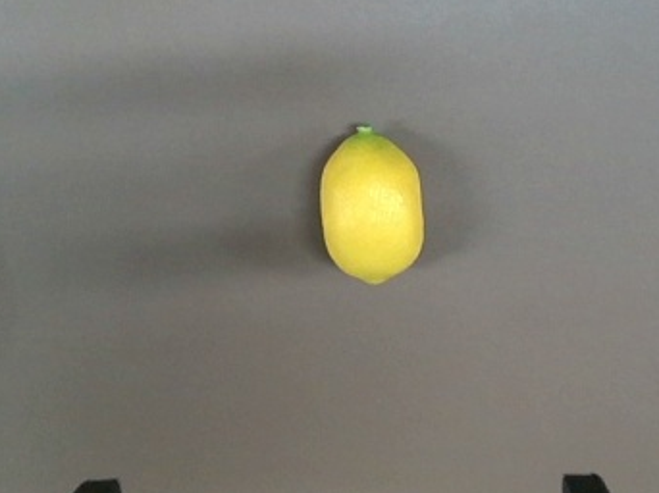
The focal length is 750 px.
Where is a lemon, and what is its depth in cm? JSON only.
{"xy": [370, 178], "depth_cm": 41.4}
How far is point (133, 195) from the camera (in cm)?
47.2
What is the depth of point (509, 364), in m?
0.51
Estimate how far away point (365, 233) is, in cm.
41.7
